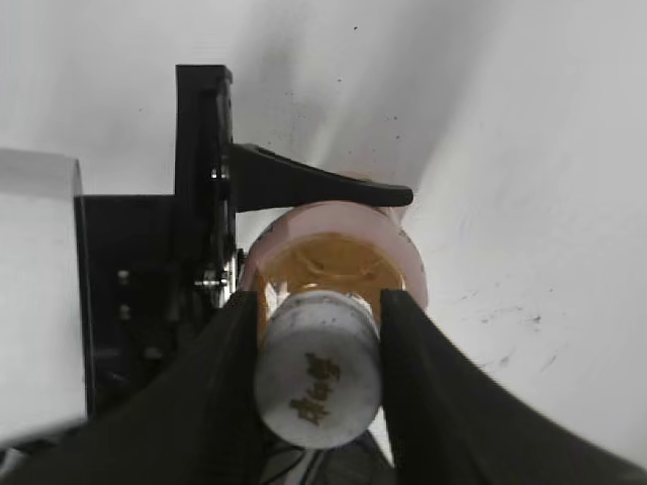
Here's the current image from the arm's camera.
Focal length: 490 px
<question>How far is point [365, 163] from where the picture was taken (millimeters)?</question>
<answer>313</answer>
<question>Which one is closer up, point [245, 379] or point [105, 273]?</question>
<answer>point [245, 379]</answer>
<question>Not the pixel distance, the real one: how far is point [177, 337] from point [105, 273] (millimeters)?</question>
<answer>34</answer>
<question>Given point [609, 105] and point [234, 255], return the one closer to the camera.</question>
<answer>point [234, 255]</answer>
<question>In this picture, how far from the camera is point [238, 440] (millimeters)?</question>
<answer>91</answer>
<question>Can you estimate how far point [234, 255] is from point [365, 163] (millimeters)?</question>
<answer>138</answer>
